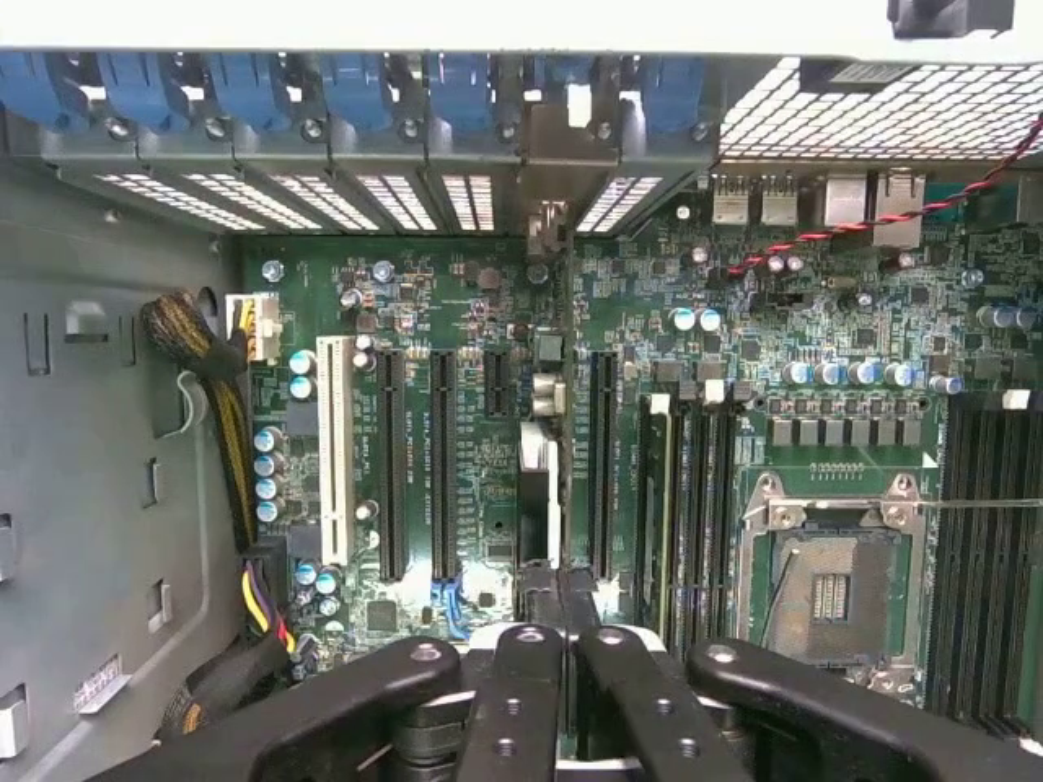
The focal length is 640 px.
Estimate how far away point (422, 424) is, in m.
0.247
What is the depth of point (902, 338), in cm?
24.9
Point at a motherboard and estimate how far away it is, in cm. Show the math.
Location: (646, 416)
Edges: (253, 417), (974, 460)
Apparent span = sqrt((974 - 253)^2 + (460 - 417)^2) = 722 px
Physical span: about 28.3 cm
Distance from the camera = focal length * physical span / apparent span = 640 * 28.3 / 722 = 25.1 cm
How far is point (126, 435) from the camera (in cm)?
17.7
